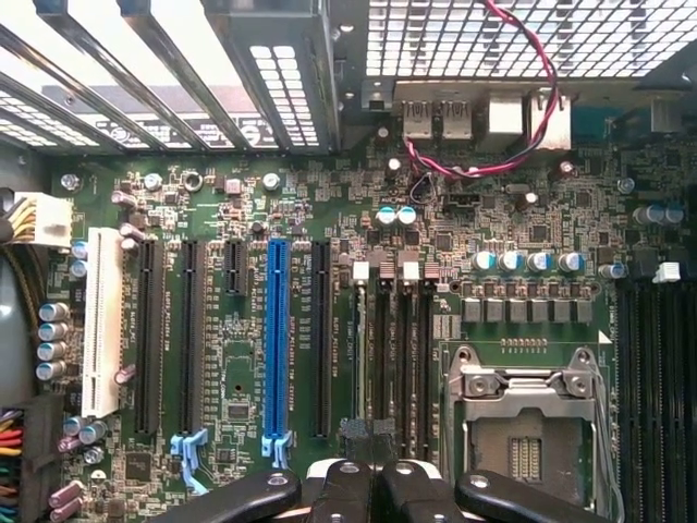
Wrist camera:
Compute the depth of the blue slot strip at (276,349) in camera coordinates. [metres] 0.200 m
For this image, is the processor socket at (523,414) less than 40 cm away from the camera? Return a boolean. True
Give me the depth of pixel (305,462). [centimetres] 20.3 cm
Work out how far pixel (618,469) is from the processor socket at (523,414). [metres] 0.052 m
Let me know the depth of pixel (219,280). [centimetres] 20.9 cm
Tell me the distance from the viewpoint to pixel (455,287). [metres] 0.206 m
